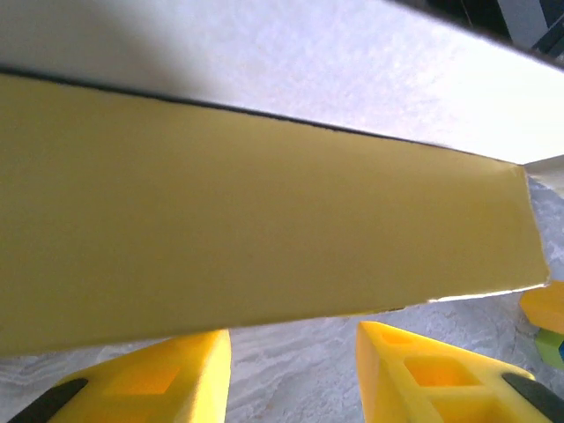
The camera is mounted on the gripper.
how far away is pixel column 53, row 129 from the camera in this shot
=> 0.044 meters
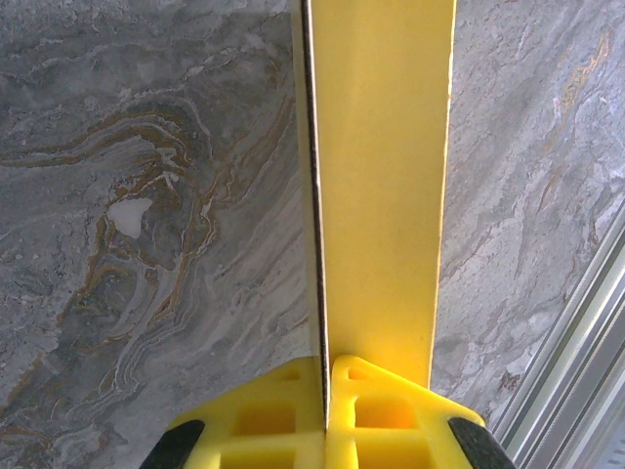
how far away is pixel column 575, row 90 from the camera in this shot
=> 0.234 meters
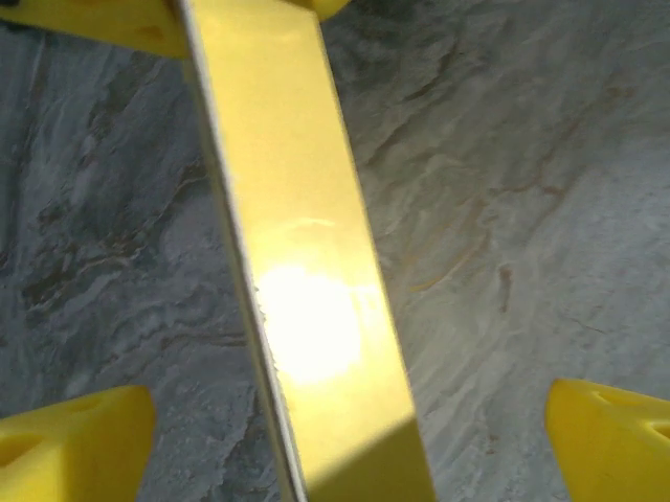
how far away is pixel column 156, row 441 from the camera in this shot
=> 0.291 meters
